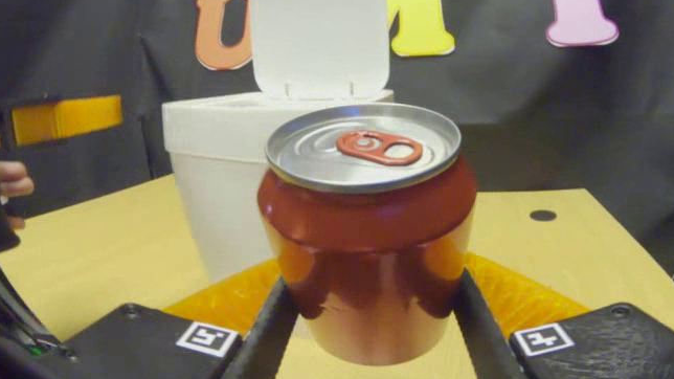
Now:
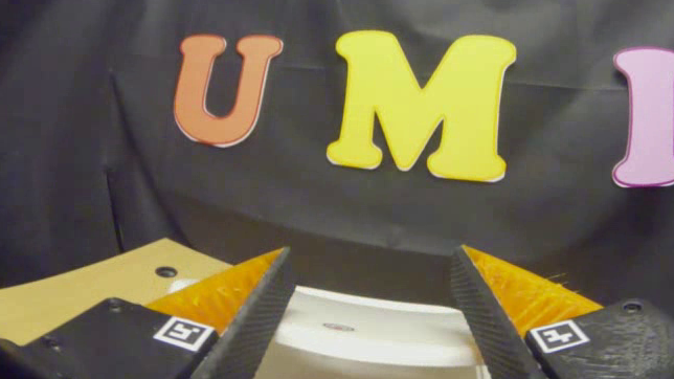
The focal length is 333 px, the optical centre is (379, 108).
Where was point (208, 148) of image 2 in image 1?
[224, 71]
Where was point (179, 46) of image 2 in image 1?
[195, 3]
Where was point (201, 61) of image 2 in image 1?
[214, 9]
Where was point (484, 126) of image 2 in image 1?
[430, 10]
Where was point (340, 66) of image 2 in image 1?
out of view
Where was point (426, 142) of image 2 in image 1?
[388, 31]
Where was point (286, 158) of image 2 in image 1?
hidden
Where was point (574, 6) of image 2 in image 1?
out of view
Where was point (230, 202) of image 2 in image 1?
hidden
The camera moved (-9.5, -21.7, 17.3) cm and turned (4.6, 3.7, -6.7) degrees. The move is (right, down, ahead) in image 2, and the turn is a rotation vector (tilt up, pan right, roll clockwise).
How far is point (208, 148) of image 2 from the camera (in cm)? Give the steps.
Same point in image 1: (224, 71)
Lens distortion: too large to triangulate
Estimated depth ≈ 72.6 cm
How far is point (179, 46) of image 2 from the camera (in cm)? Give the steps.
Same point in image 1: (195, 3)
Lens distortion: too large to triangulate
Estimated depth ≈ 79.4 cm
